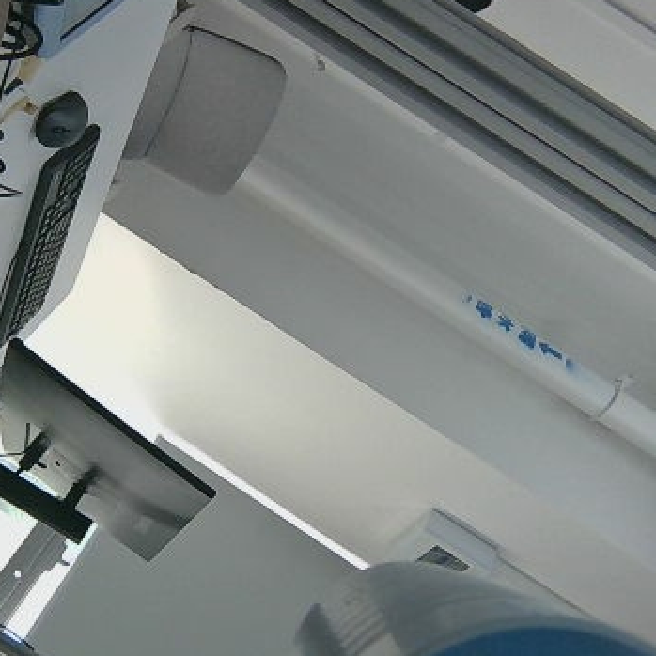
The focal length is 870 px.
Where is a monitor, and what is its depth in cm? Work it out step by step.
Pixel: (141, 493)
Edges: (0, 389), (183, 527)
Apparent size = √((183 - 0)² + (527 - 389)²) = 229 px
Physical size ≈ 31.7 cm
Distance from the camera = focal length · physical size / apparent size = 870 · 31.7 / 229 = 120.4 cm
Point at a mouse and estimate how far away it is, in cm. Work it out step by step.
Pixel: (61, 121)
Edges: (50, 99), (72, 143)
Apparent size = √((72 - 50)² + (143 - 99)²) = 49 px
Physical size ≈ 6.4 cm
Distance from the camera = focal length · physical size / apparent size = 870 · 6.4 / 49 = 113.6 cm
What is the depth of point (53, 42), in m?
0.93
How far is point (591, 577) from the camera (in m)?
2.58
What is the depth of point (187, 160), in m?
2.27
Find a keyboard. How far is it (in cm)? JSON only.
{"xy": [61, 177], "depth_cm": 127.2}
